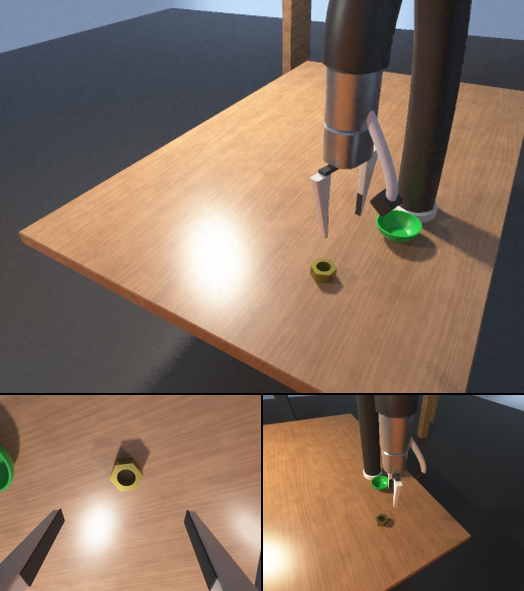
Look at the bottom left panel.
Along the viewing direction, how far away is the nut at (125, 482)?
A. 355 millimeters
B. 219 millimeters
B
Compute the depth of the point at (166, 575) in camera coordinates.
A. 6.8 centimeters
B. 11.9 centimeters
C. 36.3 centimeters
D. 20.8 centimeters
C
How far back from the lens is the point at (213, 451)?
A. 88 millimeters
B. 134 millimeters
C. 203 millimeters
C
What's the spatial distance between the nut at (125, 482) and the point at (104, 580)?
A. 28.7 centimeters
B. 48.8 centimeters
A
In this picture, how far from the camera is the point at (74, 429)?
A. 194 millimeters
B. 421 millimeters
A
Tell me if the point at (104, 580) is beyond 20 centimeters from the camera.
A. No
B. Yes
B
